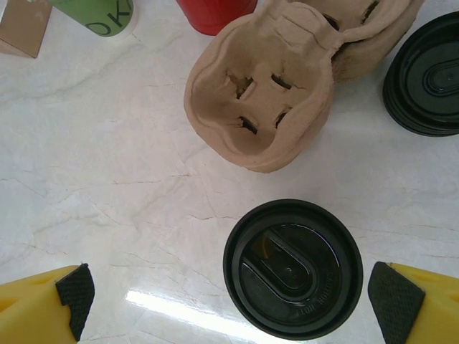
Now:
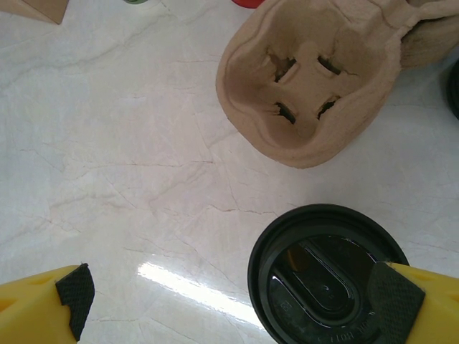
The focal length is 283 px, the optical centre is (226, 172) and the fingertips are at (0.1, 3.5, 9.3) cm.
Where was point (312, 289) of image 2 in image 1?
[278, 272]
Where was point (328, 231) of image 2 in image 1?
[287, 220]
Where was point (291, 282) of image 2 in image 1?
[259, 268]
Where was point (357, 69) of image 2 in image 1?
[303, 83]
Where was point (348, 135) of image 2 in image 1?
[298, 139]
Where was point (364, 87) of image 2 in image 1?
[308, 98]
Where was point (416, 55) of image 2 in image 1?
[350, 69]
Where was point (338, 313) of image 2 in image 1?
[301, 290]
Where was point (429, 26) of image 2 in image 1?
[354, 46]
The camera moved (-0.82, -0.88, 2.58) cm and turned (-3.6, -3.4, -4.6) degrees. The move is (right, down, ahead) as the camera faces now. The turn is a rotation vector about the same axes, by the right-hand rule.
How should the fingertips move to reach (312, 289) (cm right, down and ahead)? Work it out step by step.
Same point in image 1: (278, 272)
Lens distortion: small
Corrected for the turn = (278, 272) rotated by (3.6, 3.4, 4.6) degrees = (287, 258)
Disparity in y = 258 - 289 = -31 px
Pixels from centre = 258 - 172 = 86 px
Depth = (focal length * move down - pixels from centre * move ahead) / disparity = (283 * (-0.88) - 86 * 2.58) / (-31) = (-249.04 - 221.88) / (-31) = -470.92 / (-31) = 15.2 cm
Right of the camera = (x - centre x) * depth / focal length = (312 - 226) * 15.2 / 283 = 4.6 cm
Down from the camera = (y - centre y) * depth / focal length = (289 - 172) * 15.2 / 283 = 6.3 cm
Offset = (right, down, depth) - fingertips = (4.6, 6.3, 15.2) - (0.1, 3.5, 9.3) = (4.5, 2.8, 5.9) cm
Between the fingers? no
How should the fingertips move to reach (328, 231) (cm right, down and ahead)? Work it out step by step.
Same point in image 1: (287, 220)
Lens distortion: small
Corrected for the turn = (287, 220) rotated by (3.6, 3.4, 4.6) degrees = (301, 208)
Disparity in x = 301 - 328 = -27 px
Pixels from centre = 301 - 226 = 75 px
Depth = (focal length * move right - pixels from centre * move ahead) / disparity = (283 * (-0.82) - 75 * 2.58) / (-27) = (-232.06 - 193.5) / (-27) = -425.56 / (-27) = 15.8 cm
Right of the camera = (x - centre x) * depth / focal length = (328 - 226) * 15.8 / 283 = 5.7 cm
Down from the camera = (y - centre y) * depth / focal length = (231 - 172) * 15.8 / 283 = 3.3 cm
Offset = (right, down, depth) - fingertips = (5.7, 3.3, 15.8) - (0.1, 3.5, 9.3) = (5.6, -0.2, 6.5) cm
Between the fingers? no
